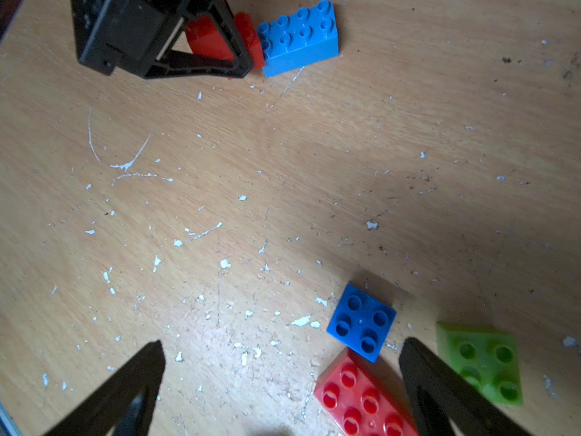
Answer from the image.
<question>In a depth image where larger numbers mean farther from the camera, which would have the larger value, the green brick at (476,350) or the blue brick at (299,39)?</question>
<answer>The blue brick.</answer>
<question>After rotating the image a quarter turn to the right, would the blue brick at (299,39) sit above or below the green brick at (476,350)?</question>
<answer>Above.</answer>
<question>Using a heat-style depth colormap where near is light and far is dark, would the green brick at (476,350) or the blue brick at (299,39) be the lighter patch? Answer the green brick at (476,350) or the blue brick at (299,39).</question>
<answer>The green brick.</answer>
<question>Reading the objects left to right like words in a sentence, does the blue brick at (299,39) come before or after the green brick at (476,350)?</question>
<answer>Before.</answer>
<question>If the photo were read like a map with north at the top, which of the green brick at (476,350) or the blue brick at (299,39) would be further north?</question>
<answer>The blue brick.</answer>
